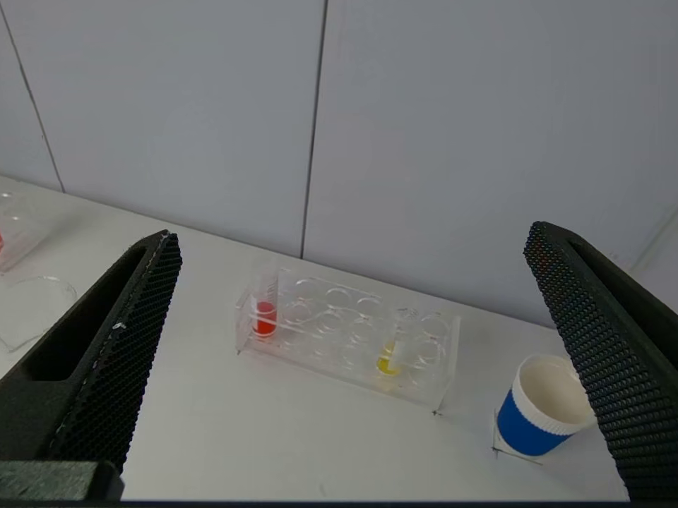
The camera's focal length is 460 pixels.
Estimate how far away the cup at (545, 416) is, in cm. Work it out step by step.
Real span ≈ 7.6 cm
Edge pixels: (517, 370), (562, 442)
Apparent span = √((562 - 517)² + (442 - 370)²) = 85 px
Depth = focal length × real span / apparent span = 460 × 7.6 / 85 = 41.1 cm
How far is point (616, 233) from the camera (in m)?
0.516
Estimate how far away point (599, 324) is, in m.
0.092
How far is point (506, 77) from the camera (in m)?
0.442
